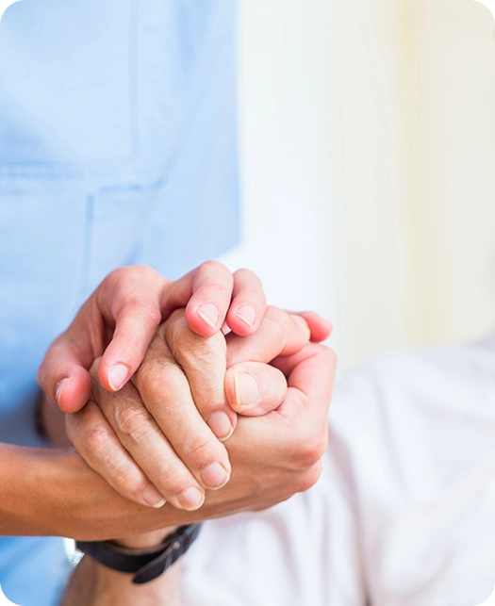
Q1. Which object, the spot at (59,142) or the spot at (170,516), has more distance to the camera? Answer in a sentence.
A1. Of the spot at (59,142) and the spot at (170,516), the one with the larger depth is the spot at (59,142).

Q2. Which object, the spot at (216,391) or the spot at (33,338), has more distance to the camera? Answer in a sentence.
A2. Of the spot at (216,391) and the spot at (33,338), the one with the larger depth is the spot at (33,338).

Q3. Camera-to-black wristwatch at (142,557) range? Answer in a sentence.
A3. From the lens, the black wristwatch at (142,557) is about 21.1 in away.

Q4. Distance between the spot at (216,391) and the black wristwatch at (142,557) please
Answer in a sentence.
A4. The straight-line distance between the spot at (216,391) and the black wristwatch at (142,557) is 5.4 in.

